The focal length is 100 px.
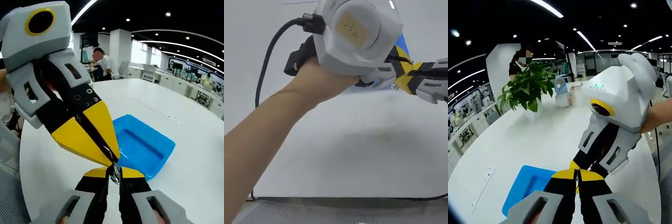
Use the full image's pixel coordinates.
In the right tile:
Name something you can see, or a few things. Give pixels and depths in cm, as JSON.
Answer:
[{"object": "potted plant", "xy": [526, 86], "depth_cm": 47.4}]

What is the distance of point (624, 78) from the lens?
7.5 centimetres

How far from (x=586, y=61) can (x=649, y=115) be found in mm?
5835

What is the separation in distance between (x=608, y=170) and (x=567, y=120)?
415 millimetres

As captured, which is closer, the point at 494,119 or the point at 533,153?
the point at 533,153

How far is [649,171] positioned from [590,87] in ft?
0.929

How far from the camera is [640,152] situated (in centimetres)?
21.0

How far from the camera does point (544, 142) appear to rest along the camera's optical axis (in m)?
0.395

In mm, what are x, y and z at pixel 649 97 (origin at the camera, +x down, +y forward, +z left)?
(-17, 66, -87)

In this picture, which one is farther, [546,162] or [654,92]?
[546,162]

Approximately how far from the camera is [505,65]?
7.669 feet

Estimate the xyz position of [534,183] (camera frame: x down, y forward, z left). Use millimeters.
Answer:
(206, 230, 85)

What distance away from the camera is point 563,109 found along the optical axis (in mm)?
647

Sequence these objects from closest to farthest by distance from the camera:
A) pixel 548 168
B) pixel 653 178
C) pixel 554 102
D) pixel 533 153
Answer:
pixel 653 178
pixel 548 168
pixel 533 153
pixel 554 102

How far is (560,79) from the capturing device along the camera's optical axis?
2.071ft

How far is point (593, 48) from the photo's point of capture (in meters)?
4.565

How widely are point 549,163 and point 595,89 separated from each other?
28.9 centimetres

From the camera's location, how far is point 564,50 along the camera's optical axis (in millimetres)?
1905
